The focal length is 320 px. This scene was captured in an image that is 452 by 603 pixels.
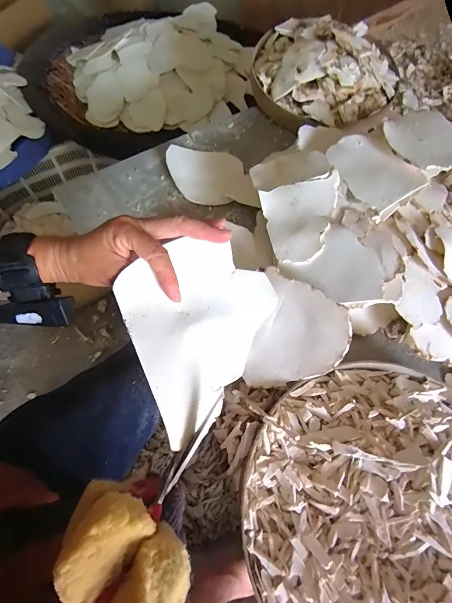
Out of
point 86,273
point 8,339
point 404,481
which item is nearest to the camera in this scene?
point 86,273

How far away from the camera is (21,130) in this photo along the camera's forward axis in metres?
0.96

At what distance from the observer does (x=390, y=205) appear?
44.4cm

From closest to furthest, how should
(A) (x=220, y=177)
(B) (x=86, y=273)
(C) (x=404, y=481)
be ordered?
(B) (x=86, y=273)
(C) (x=404, y=481)
(A) (x=220, y=177)

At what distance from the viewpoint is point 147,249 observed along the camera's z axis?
275mm

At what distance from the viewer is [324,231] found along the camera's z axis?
1.393ft

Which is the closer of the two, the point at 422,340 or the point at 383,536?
the point at 383,536

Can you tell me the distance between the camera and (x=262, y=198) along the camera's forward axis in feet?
1.47

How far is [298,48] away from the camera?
58.5 cm

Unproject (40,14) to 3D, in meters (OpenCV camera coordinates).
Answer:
(-0.790, -1.221, 1.363)

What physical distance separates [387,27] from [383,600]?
1152mm

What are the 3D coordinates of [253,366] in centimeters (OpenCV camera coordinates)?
(3.2, 7.7, 37.7)

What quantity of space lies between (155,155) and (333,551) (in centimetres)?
61.7

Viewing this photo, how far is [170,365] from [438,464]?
0.29 meters

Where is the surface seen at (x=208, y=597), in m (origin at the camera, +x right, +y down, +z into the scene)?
(-0.022, 0.371, 0.401)

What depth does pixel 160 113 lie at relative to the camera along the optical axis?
3.274 ft

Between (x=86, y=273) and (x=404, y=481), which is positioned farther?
(x=404, y=481)

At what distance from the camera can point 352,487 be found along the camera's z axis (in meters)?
0.33

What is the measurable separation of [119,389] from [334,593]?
1.121 ft

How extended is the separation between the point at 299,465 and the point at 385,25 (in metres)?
1.07

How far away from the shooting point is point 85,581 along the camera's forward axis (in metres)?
0.18

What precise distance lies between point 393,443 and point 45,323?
383 millimetres

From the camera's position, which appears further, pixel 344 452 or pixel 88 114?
pixel 88 114
